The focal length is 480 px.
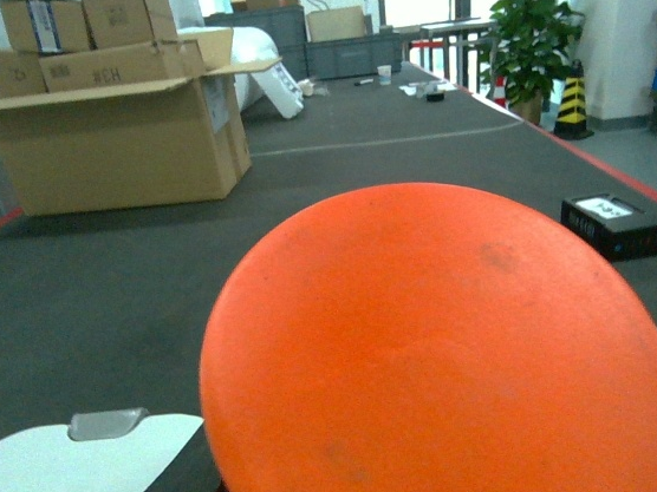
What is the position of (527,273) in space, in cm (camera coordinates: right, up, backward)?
(3.0, -0.4, -7.0)

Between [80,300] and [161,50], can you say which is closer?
[80,300]

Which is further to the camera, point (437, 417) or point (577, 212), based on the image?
point (577, 212)

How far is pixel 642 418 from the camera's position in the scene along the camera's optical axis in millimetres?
58

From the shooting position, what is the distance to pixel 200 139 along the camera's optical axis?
3.218 feet

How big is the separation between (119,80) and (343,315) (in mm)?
1051

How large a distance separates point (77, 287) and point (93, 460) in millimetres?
421

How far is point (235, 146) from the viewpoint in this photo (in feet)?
3.76

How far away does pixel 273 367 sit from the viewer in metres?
0.07

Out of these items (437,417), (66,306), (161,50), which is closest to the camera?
(437,417)

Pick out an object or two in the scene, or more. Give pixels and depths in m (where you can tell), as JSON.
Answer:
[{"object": "lid", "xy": [64, 480], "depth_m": 0.370}, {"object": "capacitor", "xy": [441, 374], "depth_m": 0.062}, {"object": "brown cardboard carton", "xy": [123, 126]}]

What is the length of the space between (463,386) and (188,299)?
645 millimetres

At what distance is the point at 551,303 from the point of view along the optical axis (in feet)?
0.22

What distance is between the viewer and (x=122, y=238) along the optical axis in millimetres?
908

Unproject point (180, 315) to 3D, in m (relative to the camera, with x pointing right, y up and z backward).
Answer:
(-0.196, -0.093, -0.631)

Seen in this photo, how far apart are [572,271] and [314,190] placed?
37.89 inches

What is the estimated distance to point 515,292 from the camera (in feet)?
0.23

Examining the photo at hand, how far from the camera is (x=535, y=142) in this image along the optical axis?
45.05 inches
